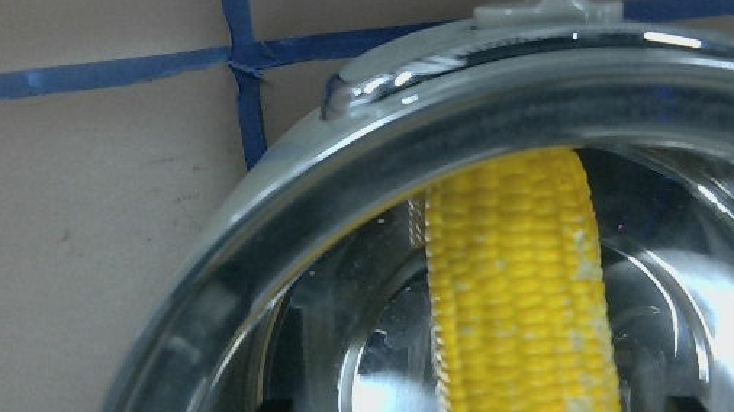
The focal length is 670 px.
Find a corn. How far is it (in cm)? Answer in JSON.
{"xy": [524, 347], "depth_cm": 19.1}
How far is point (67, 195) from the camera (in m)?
0.26
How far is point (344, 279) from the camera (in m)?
0.23
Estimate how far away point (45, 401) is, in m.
0.27
